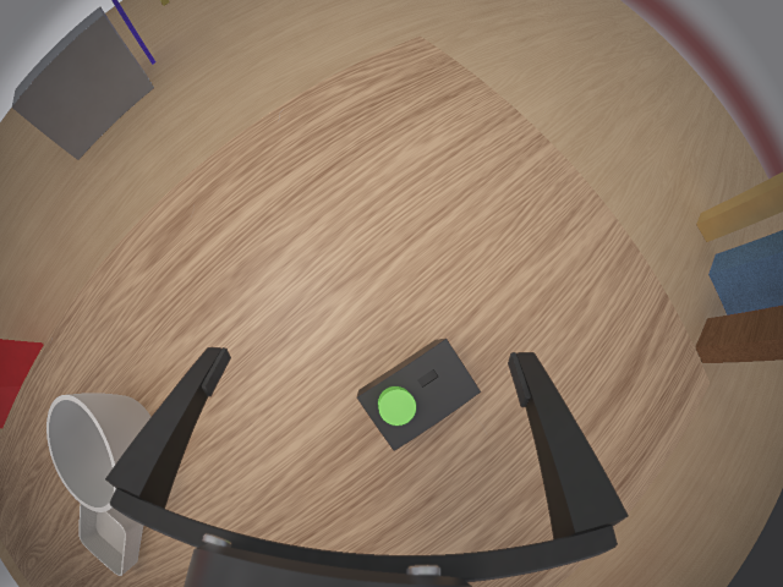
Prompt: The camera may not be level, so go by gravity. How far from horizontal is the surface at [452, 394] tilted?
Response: 0 degrees

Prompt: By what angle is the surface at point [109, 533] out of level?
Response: 1 degree

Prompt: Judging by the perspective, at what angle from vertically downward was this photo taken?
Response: 10 degrees

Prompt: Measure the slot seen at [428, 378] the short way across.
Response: 0.7 cm

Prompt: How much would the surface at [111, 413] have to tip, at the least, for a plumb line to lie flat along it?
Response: 2 degrees

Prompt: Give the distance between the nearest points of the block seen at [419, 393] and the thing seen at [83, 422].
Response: 19.1 cm

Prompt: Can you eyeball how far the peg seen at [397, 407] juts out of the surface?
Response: 1.7 cm

